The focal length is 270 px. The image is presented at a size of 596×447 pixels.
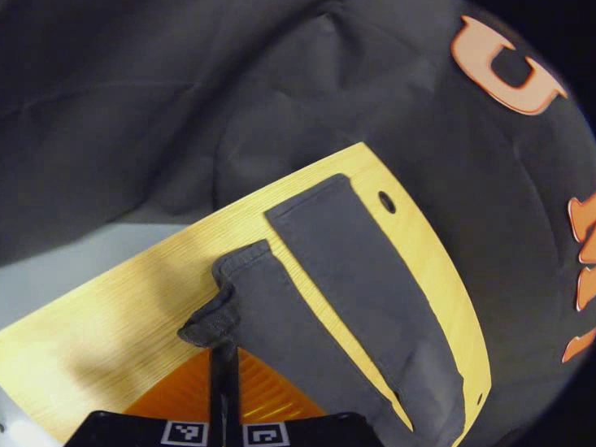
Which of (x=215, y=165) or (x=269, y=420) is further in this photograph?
(x=215, y=165)

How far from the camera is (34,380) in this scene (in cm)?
8.3

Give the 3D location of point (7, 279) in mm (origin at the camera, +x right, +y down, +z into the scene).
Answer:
(-925, 191, 422)

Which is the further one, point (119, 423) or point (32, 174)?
point (32, 174)

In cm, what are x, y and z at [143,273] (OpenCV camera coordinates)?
(-13.3, 4.9, 19.4)

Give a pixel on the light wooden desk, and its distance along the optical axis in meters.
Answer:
(96, 336), 0.140 meters

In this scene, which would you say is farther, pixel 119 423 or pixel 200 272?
pixel 200 272

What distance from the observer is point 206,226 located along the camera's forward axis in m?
0.26

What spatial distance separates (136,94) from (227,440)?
61.7 cm

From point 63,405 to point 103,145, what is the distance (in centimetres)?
58.7

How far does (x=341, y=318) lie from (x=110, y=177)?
661 mm

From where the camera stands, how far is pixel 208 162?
2.568 ft

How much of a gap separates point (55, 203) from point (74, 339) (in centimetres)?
58.5

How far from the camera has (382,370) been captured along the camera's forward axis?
307 mm

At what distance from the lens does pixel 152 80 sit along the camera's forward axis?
408 millimetres

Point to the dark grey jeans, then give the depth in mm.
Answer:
[348, 303], 332 mm

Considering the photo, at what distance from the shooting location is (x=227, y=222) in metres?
0.28

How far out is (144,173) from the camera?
2.096ft

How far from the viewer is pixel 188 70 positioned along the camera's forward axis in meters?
0.45
